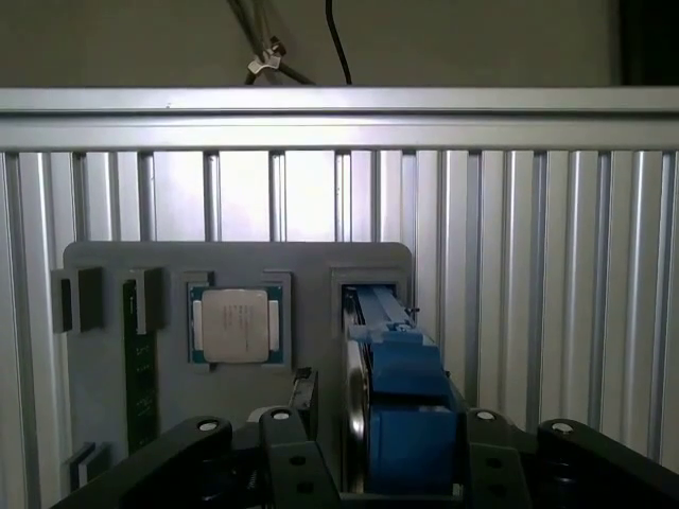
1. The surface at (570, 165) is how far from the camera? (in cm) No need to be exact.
26 centimeters.
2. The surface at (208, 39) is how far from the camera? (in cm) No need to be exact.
104 centimeters.
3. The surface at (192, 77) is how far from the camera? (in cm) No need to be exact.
104 centimeters.
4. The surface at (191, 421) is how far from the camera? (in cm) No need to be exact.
11 centimeters.
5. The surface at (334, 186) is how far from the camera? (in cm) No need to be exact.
25 centimeters.
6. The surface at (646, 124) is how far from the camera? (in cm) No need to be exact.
26 centimeters.
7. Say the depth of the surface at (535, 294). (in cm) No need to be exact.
26 centimeters.
